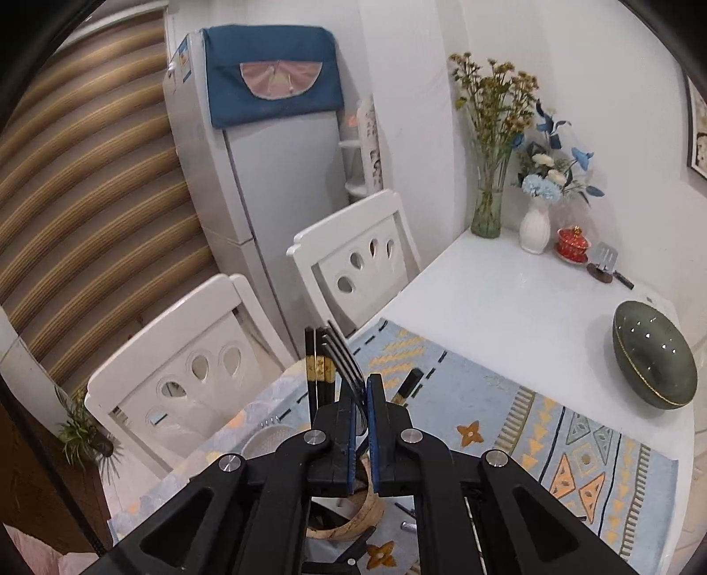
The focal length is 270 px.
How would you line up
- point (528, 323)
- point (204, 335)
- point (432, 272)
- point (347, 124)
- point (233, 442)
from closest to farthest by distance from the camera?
point (233, 442) → point (204, 335) → point (528, 323) → point (432, 272) → point (347, 124)

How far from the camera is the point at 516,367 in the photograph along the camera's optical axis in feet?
1.317

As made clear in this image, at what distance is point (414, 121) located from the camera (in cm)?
59.8

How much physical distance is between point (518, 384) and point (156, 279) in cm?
158.8

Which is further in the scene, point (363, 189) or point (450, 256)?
point (363, 189)

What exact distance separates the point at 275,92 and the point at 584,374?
1133 mm

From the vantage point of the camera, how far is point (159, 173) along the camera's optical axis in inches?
38.73

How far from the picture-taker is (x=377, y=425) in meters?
0.088

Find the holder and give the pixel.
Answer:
(348, 513)

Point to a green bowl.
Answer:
[654,358]

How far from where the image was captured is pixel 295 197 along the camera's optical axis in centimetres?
95.1

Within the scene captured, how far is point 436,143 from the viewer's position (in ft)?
1.970

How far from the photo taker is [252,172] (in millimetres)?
788

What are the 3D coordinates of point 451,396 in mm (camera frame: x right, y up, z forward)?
(146, -126, 383)

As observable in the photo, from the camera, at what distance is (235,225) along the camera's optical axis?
84.2 cm

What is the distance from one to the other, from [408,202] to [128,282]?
1394 millimetres

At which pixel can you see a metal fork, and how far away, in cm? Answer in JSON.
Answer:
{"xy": [346, 356], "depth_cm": 11.5}

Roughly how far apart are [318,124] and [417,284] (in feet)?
2.511

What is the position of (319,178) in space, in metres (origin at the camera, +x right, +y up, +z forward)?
(-0.144, 0.532, 0.987)

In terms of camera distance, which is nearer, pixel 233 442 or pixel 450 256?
pixel 233 442
